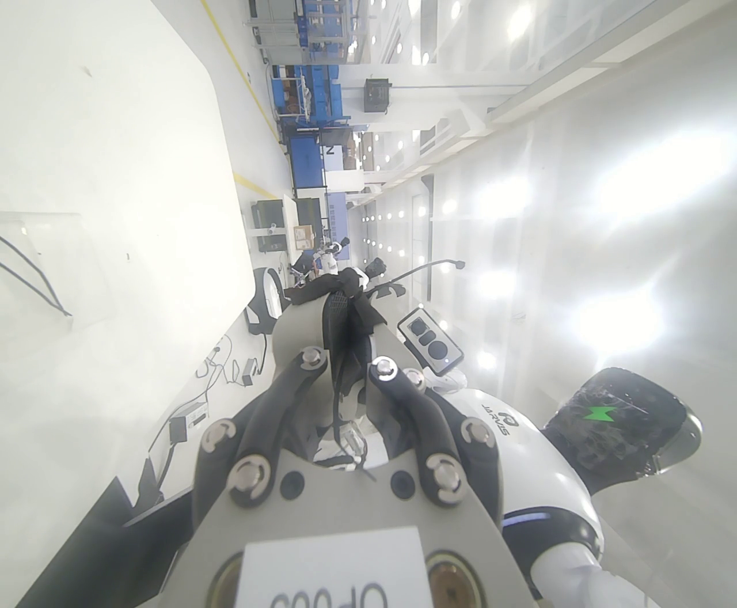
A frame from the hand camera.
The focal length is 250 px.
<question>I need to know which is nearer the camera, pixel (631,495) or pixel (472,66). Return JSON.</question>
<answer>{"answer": "pixel (631,495)"}</answer>
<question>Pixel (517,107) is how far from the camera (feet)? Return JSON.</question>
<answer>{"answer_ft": 12.0}</answer>
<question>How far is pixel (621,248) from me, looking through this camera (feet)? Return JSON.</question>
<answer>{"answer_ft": 8.3}</answer>
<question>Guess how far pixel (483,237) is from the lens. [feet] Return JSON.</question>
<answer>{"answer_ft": 15.0}</answer>
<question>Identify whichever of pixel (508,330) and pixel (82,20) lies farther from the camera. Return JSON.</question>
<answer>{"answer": "pixel (508,330)"}</answer>
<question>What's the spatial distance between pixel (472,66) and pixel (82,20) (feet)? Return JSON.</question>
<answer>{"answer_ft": 19.6}</answer>
